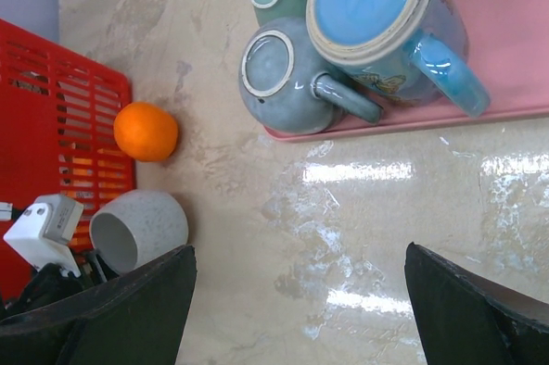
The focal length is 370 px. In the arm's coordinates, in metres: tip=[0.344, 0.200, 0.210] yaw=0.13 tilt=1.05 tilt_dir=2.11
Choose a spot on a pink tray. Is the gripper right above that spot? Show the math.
Pink tray: at (536, 56)
Where the gripper would land: (431, 240)
Gap right in the picture ≈ 0.080 m
Gap up in the picture ≈ 0.135 m
Picture right, in the arm's axes = (cos(yaw), sin(yaw)) = (cos(0.13), sin(0.13)) = (0.992, 0.130)
Picture up, in the arm's axes = (-sin(yaw), cos(yaw)) = (-0.130, 0.992)
Move = gap right × picture right + gap up × picture up = 0.080 × (0.992, 0.130) + 0.135 × (-0.130, 0.992) = (0.062, 0.144) m
New position = tip + move = (0.344, 0.200) + (0.062, 0.144) = (0.406, 0.344) m
Distance to move = √(0.062² + 0.144²) = 0.157 m
Lined up (within 0.02 m)? 0.157 ≥ 0.02, so no
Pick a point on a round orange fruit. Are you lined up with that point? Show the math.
Round orange fruit: at (145, 131)
Where the gripper would land: (431, 240)
Gap right in the picture ≈ -0.311 m
Gap up in the picture ≈ 0.124 m
Picture right, in the arm's axes = (cos(yaw), sin(yaw)) = (cos(0.13), sin(0.13)) = (0.992, 0.130)
Picture up, in the arm's axes = (-sin(yaw), cos(yaw)) = (-0.130, 0.992)
Move = gap right × picture right + gap up × picture up = -0.311 × (0.992, 0.130) + 0.124 × (-0.130, 0.992) = (-0.325, 0.083) m
New position = tip + move = (0.344, 0.200) + (-0.325, 0.083) = (0.019, 0.283) m
Distance to move = √((-0.325)² + 0.083²) = 0.335 m
Lined up (within 0.02 m)? 0.335 ≥ 0.02, so no
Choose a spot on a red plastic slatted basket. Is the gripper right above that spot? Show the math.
Red plastic slatted basket: at (63, 103)
Where the gripper would land: (431, 240)
Gap right in the picture ≈ -0.410 m
Gap up in the picture ≈ 0.164 m
Picture right, in the arm's axes = (cos(yaw), sin(yaw)) = (cos(0.13), sin(0.13)) = (0.992, 0.130)
Picture up, in the arm's axes = (-sin(yaw), cos(yaw)) = (-0.130, 0.992)
Move = gap right × picture right + gap up × picture up = -0.410 × (0.992, 0.130) + 0.164 × (-0.130, 0.992) = (-0.428, 0.109) m
New position = tip + move = (0.344, 0.200) + (-0.428, 0.109) = (-0.084, 0.309) m
Distance to move = √((-0.428)² + 0.109²) = 0.442 m
Lined up (within 0.02 m)? 0.442 ≥ 0.02, so no
